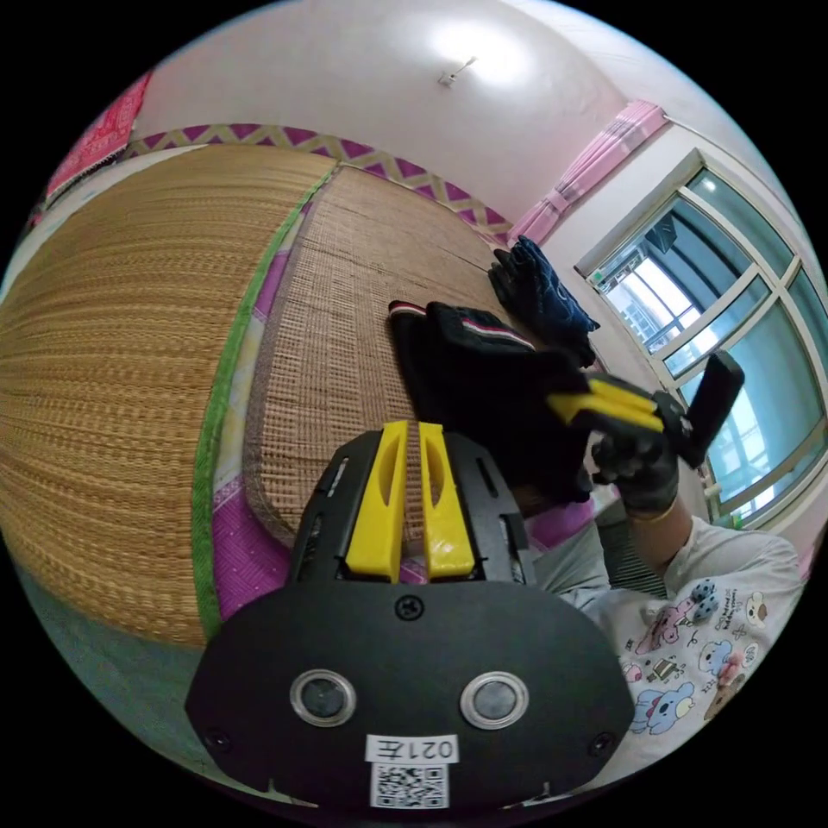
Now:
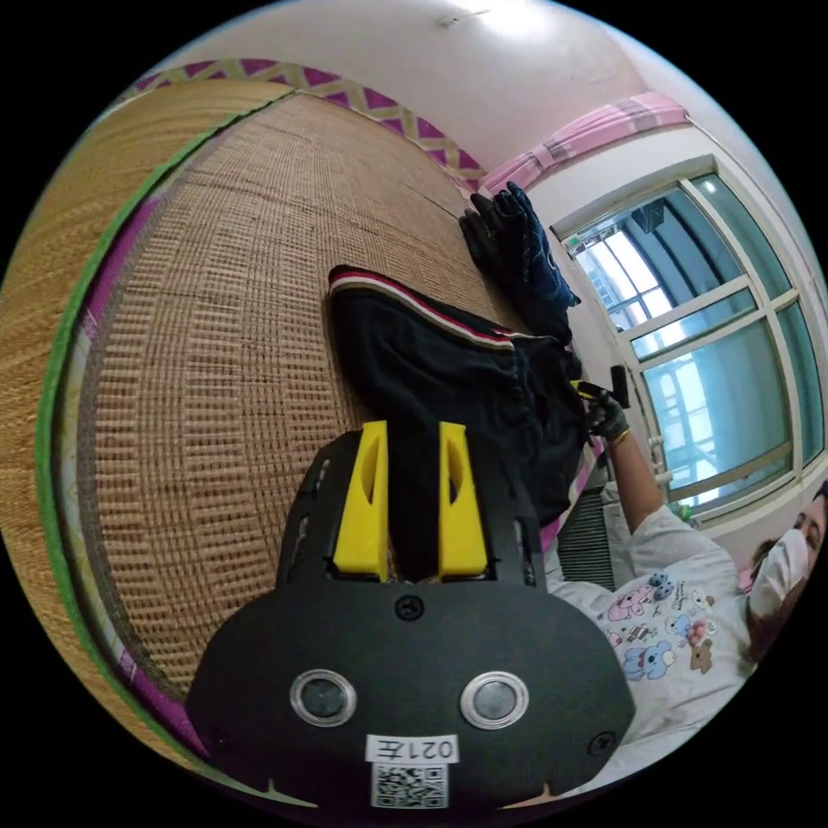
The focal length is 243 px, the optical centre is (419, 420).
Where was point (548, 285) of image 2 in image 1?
[559, 313]
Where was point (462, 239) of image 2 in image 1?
[491, 287]
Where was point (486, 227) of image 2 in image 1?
[507, 275]
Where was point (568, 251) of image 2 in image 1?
[594, 286]
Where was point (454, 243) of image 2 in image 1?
[484, 291]
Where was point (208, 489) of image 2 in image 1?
[339, 394]
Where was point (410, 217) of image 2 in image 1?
[448, 275]
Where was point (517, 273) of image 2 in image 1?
[534, 308]
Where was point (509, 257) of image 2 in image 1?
[526, 296]
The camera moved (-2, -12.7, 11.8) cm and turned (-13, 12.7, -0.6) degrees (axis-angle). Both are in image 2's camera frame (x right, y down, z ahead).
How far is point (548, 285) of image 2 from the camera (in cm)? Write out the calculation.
In image 1: (559, 313)
Lens distortion: too large to triangulate
Estimated depth ≈ 48.1 cm
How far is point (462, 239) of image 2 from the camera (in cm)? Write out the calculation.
In image 1: (491, 287)
Lens distortion: too large to triangulate
Estimated depth ≈ 53.9 cm
